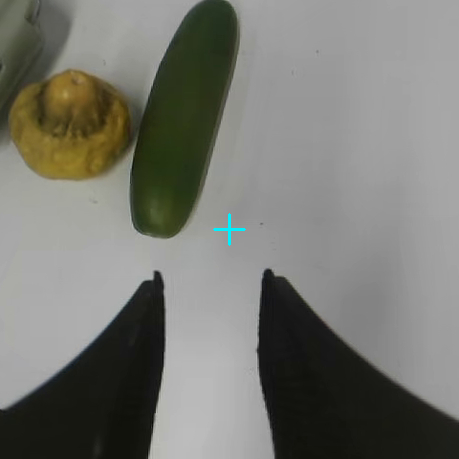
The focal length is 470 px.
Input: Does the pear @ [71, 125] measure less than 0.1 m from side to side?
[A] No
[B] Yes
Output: B
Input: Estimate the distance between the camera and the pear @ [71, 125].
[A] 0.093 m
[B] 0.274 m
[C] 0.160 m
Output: B
